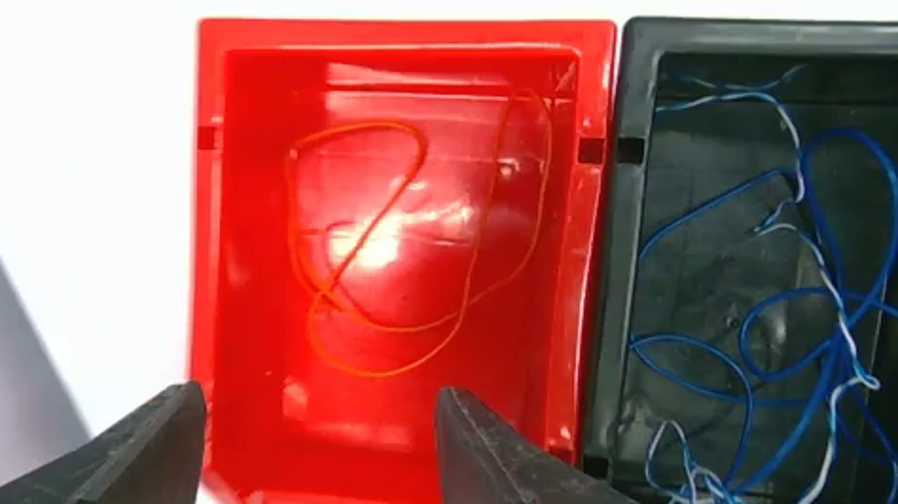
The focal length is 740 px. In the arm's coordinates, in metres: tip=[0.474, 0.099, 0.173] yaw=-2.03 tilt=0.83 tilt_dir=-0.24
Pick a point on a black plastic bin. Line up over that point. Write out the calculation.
Black plastic bin: pixel (815, 84)
Where the gripper would land: (423, 323)
Error right in the picture ≈ 0.138 m
Error up in the picture ≈ 0.085 m
Picture right, in the arm's axes = (cos(yaw), sin(yaw)) = (cos(-2.03), sin(-2.03)) = (-0.443, -0.896)
Picture up, in the arm's axes = (-sin(yaw), cos(yaw)) = (0.896, -0.443)
Move = error right · picture right + error up · picture up = 0.138 · (-0.443, -0.896) + 0.085 · (0.896, -0.443) = (0.015, -0.161) m
New position = tip + move = (0.474, 0.099) + (0.015, -0.161) = (0.489, -0.062) m
Distance to move = √(0.015² + (-0.161)²) = 0.162 m
Lined up already (within 0.02 m)? 0.162 ≥ 0.02, so no
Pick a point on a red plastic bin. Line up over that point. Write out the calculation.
Red plastic bin: pixel (317, 444)
Where the gripper would land: (423, 323)
Error right in the picture ≈ -0.044 m
Error up in the picture ≈ -0.051 m
Picture right, in the arm's axes = (cos(yaw), sin(yaw)) = (cos(-2.03), sin(-2.03)) = (-0.443, -0.896)
Picture up, in the arm's axes = (-sin(yaw), cos(yaw)) = (0.896, -0.443)
Move = error right · picture right + error up · picture up = -0.044 · (-0.443, -0.896) + (-0.051) · (0.896, -0.443) = (-0.026, 0.062) m
New position = tip + move = (0.474, 0.099) + (-0.026, 0.062) = (0.448, 0.161) m
Distance to move = √((-0.026)² + 0.062²) = 0.067 m
Lined up already (within 0.02 m)? 0.067 ≥ 0.02, so no
